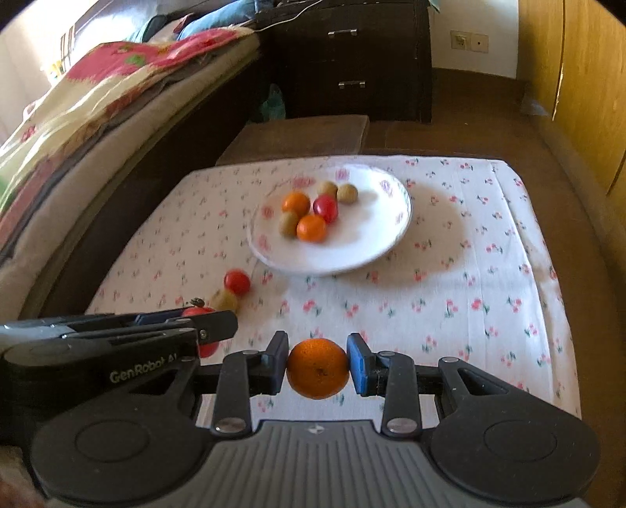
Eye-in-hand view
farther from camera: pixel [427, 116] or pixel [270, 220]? Pixel [427, 116].
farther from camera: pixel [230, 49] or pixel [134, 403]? Pixel [230, 49].
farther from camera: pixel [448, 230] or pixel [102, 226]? Pixel [102, 226].
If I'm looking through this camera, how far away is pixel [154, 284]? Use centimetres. 34.0 cm.
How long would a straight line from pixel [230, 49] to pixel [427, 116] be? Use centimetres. 69.2 cm.
